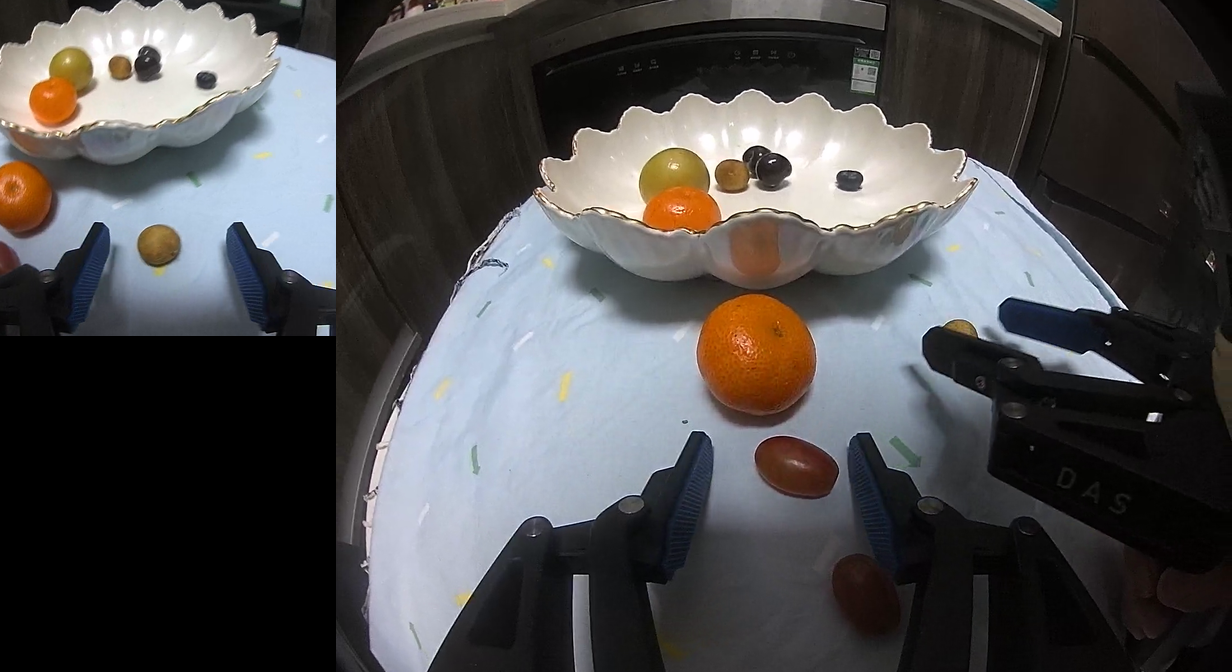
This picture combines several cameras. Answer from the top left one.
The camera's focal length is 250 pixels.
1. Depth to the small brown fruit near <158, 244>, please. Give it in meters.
0.122 m
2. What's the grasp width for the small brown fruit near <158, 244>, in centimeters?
2.3 cm
